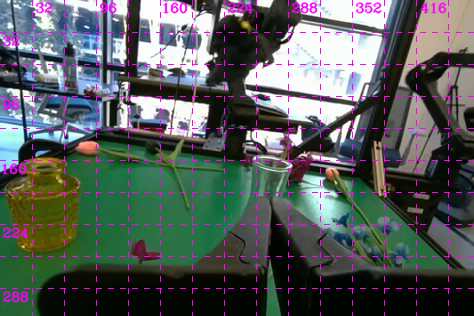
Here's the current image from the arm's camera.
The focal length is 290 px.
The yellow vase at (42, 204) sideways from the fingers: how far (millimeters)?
230 millimetres to the left.

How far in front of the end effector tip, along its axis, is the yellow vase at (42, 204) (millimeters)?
Around 175 millimetres.

